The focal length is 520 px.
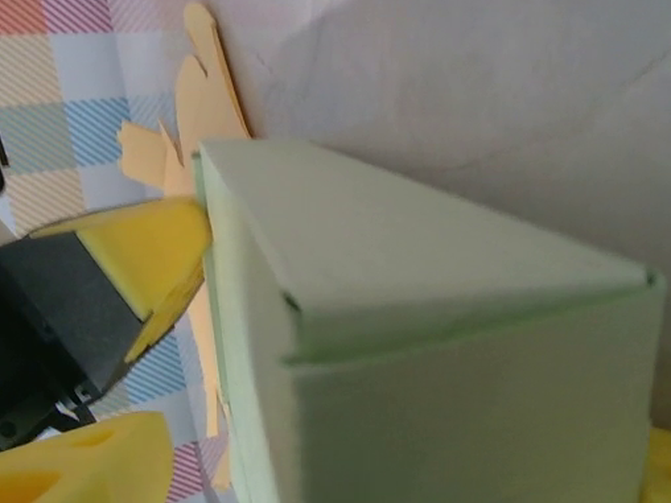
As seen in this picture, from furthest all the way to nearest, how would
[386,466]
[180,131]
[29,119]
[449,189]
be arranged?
[29,119] > [180,131] > [449,189] > [386,466]

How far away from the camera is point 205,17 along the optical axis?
25.8cm

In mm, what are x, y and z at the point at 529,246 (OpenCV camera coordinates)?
(24, -1, 65)

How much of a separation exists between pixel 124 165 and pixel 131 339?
0.34 m

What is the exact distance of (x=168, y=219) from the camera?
17.4 centimetres

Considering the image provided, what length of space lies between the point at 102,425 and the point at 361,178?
0.218ft

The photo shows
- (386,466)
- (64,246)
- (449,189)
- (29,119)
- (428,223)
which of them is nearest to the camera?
(386,466)

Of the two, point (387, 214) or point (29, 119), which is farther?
point (29, 119)

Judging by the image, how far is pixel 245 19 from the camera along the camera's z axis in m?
0.22

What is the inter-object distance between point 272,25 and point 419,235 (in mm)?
153

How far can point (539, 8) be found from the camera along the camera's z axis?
0.09 m

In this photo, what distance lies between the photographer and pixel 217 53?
0.823 ft

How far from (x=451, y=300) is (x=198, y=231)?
5.55 inches

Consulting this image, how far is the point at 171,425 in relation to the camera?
0.80 m

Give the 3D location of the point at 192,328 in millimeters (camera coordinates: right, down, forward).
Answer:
(-140, 75, 513)

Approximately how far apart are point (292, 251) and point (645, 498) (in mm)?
53

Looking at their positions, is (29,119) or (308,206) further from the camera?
(29,119)

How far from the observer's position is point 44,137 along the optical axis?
2.242 feet

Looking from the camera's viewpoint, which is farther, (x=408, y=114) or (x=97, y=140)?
(x=97, y=140)

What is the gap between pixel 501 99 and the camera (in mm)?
100

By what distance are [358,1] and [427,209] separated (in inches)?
3.18

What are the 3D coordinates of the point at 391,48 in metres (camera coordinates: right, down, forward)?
(0.014, -0.051, 0.129)

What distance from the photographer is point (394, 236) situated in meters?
0.07
